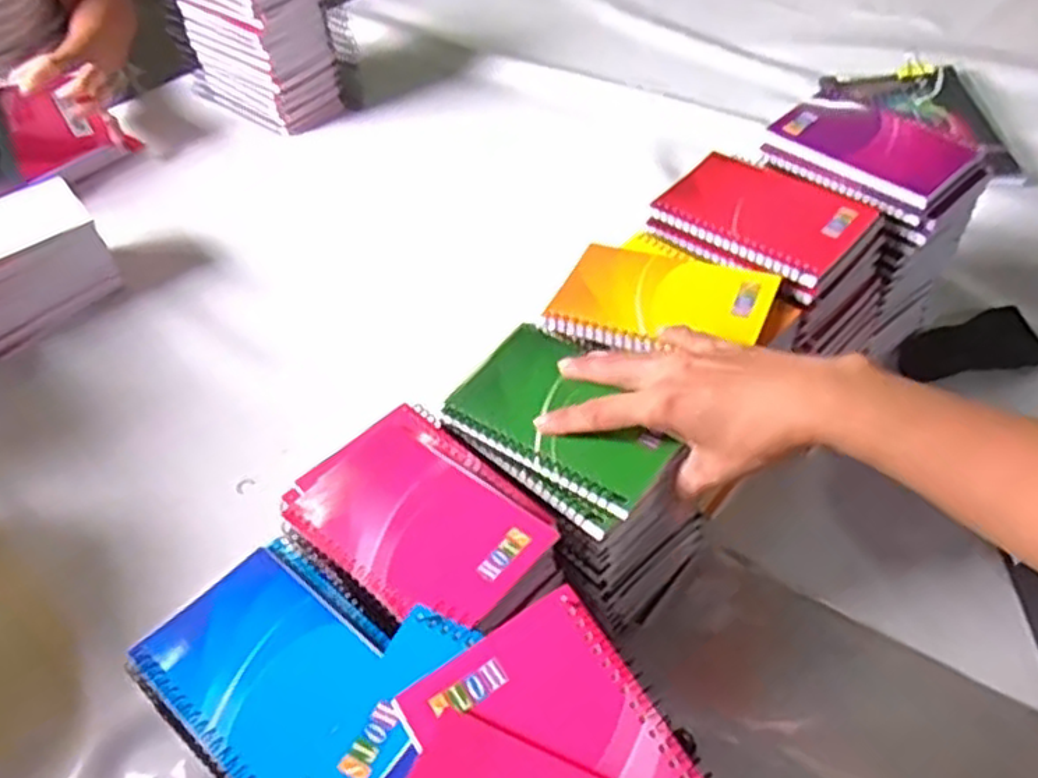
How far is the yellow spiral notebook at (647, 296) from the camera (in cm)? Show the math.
Edge pixels: (557, 290), (769, 321)
Actual size ~ 13.3 cm
Size in pixels = sqrt((769 - 557)**2 + (321 - 290)**2) = 214 px
Focal length ~ 860 px
Distance from the camera = focal length * actual size / size in pixels = 860 * 13.3 / 214 = 53.4 cm
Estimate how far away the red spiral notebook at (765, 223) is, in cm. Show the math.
Edge pixels: (680, 179), (853, 262)
Actual size ~ 13.0 cm
Size in pixels = sqrt((853 - 680)**2 + (262 - 179)**2) = 192 px
Distance from the camera = focal length * actual size / size in pixels = 860 * 13.0 / 192 = 58.2 cm
